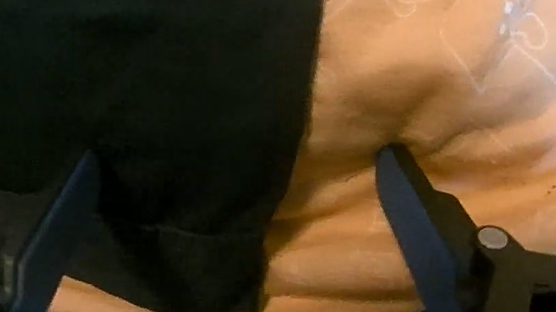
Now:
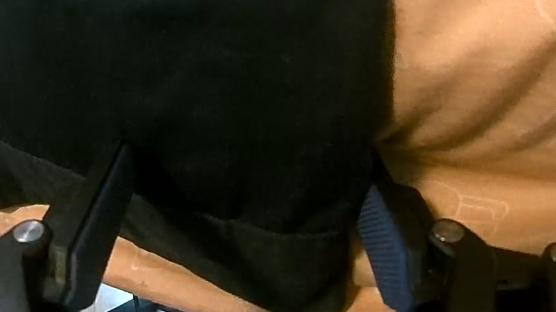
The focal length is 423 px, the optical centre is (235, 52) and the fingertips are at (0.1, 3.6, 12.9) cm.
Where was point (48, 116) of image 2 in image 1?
out of view
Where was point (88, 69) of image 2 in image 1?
[15, 76]
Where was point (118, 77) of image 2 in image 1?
[55, 85]
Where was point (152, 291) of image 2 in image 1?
[58, 311]
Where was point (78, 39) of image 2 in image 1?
[8, 44]
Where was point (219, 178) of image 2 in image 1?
[152, 183]
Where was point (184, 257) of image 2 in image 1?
[94, 274]
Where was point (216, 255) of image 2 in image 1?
[132, 265]
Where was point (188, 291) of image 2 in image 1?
[93, 309]
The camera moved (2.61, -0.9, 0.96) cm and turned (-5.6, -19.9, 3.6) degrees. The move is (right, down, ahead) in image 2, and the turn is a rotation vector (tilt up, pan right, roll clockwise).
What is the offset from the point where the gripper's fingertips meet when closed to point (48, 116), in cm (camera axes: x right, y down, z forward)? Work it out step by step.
Match in image 1: out of view, so can't triangulate
Depth ≈ 16.3 cm
Right of the camera ≈ -7.8 cm
Down from the camera ≈ 2.7 cm
From the fingertips = (right, down, depth) - fingertips = (-7.8, 2.7, 16.3) - (0.1, 3.6, 12.9) = (-7.9, -0.9, 3.4) cm
Would closing now pinch that exact spot? no
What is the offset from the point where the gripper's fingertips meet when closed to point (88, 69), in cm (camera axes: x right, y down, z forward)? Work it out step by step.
Match in image 1: (15, 76)
Lens distortion: too large to triangulate
Depth ≈ 14.3 cm
Right of the camera ≈ -5.2 cm
Down from the camera ≈ 0.6 cm
From the fingertips = (right, down, depth) - fingertips = (-5.2, 0.6, 14.3) - (0.1, 3.6, 12.9) = (-5.3, -3.0, 1.4) cm
Would closing now pinch that exact spot? no
